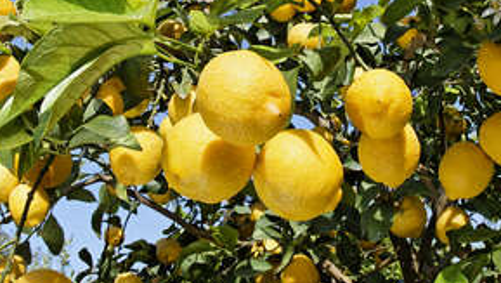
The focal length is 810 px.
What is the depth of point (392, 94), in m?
0.66
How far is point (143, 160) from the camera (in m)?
0.73
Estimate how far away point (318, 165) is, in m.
0.63
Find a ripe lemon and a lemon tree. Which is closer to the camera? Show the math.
Ripe lemon: pixel (243, 98), depth ≈ 57.7 cm
Lemon tree: pixel (304, 108), depth ≈ 84.8 cm
Comparison: 57.7 < 84.8
Answer: ripe lemon
